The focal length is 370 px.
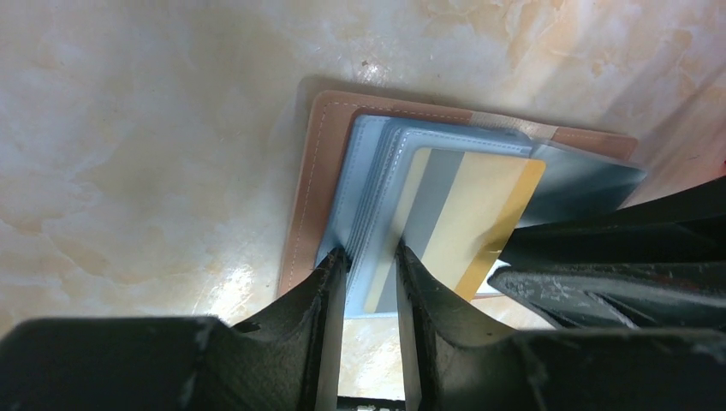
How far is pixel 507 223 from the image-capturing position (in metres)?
0.154

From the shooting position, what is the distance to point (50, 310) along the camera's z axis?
125 millimetres

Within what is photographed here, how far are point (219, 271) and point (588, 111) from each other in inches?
6.66

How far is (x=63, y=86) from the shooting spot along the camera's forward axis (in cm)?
9.3

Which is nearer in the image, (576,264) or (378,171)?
(378,171)

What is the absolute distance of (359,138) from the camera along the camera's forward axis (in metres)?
0.125

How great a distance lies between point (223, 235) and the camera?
13.2 cm

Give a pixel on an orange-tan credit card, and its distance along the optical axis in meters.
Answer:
[479,205], 0.145 meters

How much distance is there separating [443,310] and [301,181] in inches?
2.79

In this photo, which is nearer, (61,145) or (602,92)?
(61,145)

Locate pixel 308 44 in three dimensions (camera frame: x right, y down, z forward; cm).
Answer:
(-1.8, -4.7, 10.8)

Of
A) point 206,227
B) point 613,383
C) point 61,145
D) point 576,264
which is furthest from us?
point 576,264

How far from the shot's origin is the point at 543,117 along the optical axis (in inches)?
6.10

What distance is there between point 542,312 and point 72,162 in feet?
0.573

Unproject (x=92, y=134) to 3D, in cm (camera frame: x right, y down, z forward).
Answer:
(-7.6, -1.9, 10.1)

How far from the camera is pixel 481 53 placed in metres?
0.129

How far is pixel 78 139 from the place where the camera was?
10.0 centimetres

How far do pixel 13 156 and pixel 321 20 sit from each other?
90 millimetres
